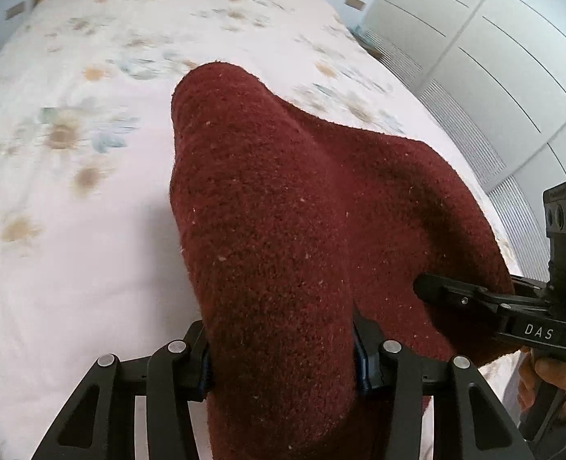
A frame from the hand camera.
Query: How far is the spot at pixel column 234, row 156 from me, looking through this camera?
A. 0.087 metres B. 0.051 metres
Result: A. 0.087 metres
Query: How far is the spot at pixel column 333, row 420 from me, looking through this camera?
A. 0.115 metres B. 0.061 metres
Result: B. 0.061 metres
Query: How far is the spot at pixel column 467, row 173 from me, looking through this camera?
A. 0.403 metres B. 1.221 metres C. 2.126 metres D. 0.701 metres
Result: D. 0.701 metres
